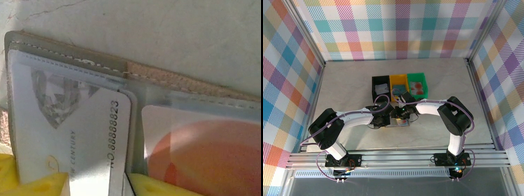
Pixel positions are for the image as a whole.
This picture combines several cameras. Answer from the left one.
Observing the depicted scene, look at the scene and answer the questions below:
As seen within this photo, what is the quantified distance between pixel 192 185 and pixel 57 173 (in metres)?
0.042

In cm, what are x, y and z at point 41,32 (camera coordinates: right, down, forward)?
(-3.4, -2.5, 10.2)

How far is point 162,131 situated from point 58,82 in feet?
0.143

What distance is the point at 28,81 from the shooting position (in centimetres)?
11.2

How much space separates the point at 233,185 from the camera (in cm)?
8.1

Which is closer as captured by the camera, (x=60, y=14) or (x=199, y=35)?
(x=199, y=35)

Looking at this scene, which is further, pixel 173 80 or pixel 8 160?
pixel 8 160

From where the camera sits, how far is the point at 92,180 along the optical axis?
10.7cm

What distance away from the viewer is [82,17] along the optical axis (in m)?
0.089

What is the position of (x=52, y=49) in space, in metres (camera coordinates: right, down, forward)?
(-0.030, -0.018, 0.102)

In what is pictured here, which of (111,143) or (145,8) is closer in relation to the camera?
(145,8)

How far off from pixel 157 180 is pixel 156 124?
0.017 m

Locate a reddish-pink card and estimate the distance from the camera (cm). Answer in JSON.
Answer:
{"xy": [237, 159], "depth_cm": 7.8}

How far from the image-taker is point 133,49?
0.275 ft

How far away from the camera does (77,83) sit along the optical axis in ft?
0.324

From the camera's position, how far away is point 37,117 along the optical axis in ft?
0.378

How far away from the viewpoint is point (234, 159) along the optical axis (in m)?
0.079

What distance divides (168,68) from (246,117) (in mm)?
23
